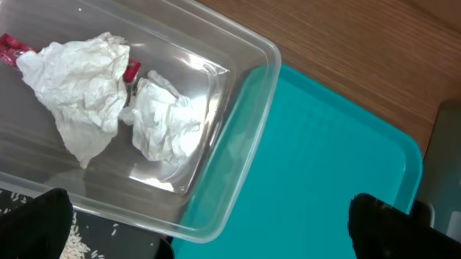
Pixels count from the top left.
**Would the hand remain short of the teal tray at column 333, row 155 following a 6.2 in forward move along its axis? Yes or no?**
Yes.

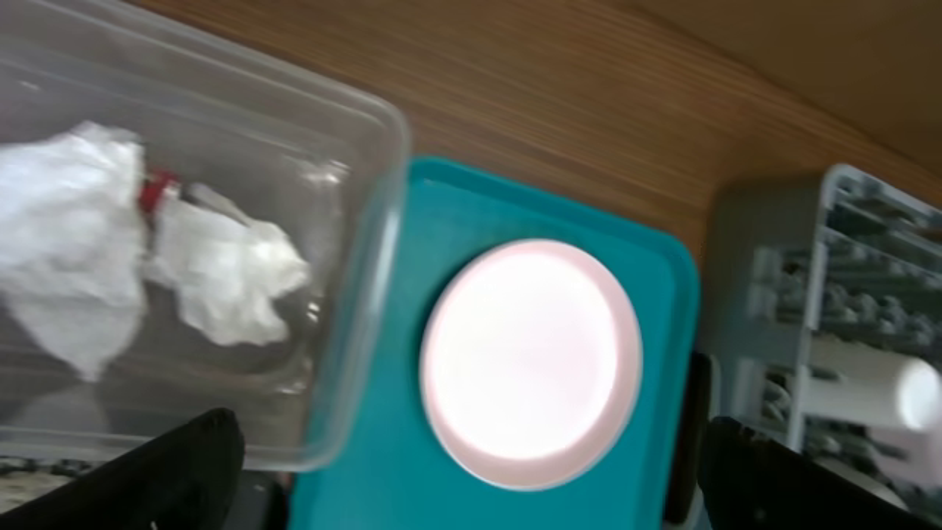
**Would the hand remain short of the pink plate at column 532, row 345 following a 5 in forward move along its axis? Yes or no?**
Yes.

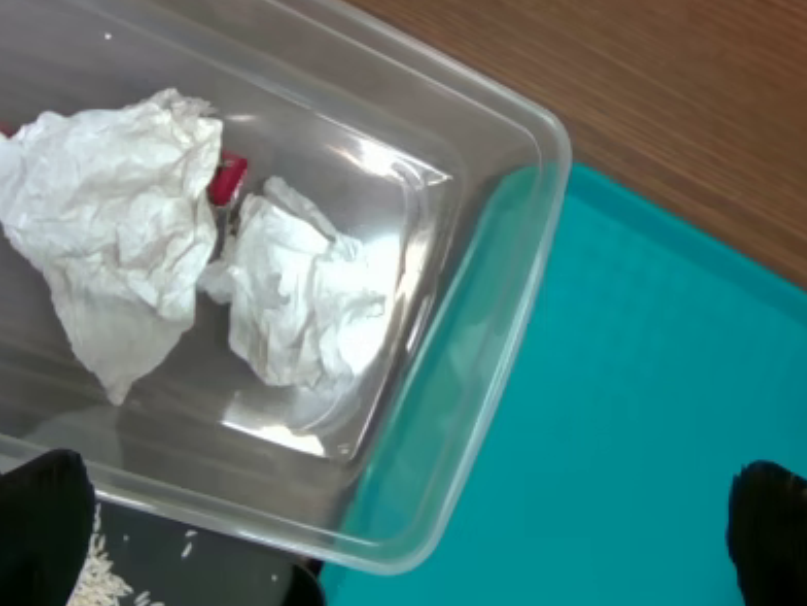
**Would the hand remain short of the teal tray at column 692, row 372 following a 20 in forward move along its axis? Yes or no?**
No.

